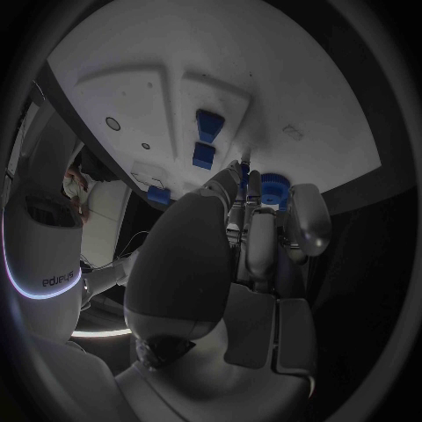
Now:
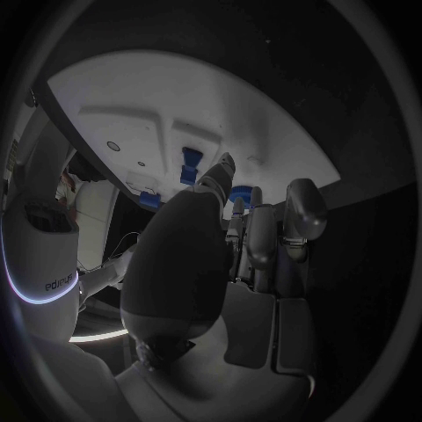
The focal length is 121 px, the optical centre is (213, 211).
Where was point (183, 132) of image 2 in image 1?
[197, 83]
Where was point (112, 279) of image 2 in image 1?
[120, 278]
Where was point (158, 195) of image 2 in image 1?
[168, 190]
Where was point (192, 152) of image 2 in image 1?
[209, 116]
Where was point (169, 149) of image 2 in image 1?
[178, 120]
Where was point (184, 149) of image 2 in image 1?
[198, 112]
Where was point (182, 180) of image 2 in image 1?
[195, 162]
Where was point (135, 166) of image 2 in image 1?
[140, 150]
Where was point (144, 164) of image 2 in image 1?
[149, 146]
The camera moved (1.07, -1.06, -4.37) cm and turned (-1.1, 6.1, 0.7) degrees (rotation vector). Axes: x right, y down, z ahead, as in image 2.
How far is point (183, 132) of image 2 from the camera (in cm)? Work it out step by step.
Same point in image 1: (197, 83)
Lens distortion: too large to triangulate
Depth ≈ 10.7 cm
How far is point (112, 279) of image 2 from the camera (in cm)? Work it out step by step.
Same point in image 1: (120, 278)
Lens distortion: too large to triangulate
Depth ≈ 51.1 cm
